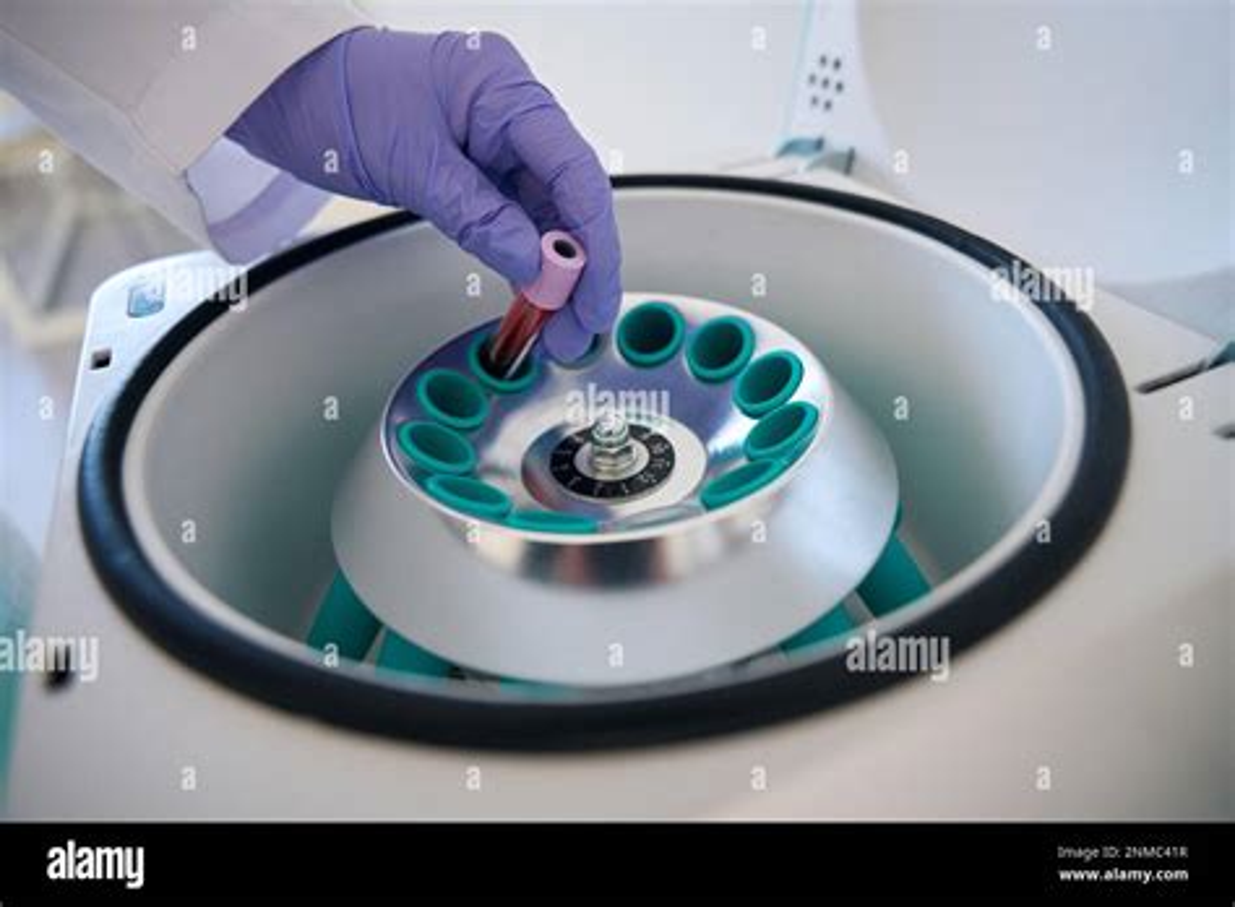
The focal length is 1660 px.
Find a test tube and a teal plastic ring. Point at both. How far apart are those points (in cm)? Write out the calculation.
Test tube: at (535, 303), depth ≈ 54.9 cm
Teal plastic ring: at (553, 522), depth ≈ 51.5 cm
Gap across the image ≈ 7.2 cm
Depth gap = 54.9 - 51.5 = 3.4 cm
Total distance = √(gap across the image² + depth gap²) = √(7.2² + 3.4²) = 8.0 cm
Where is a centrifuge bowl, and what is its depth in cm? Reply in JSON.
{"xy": [399, 287], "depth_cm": 61.0}
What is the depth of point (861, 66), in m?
0.64
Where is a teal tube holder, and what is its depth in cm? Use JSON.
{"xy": [342, 621], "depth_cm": 56.6}
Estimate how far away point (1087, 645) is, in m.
0.42
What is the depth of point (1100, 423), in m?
0.47
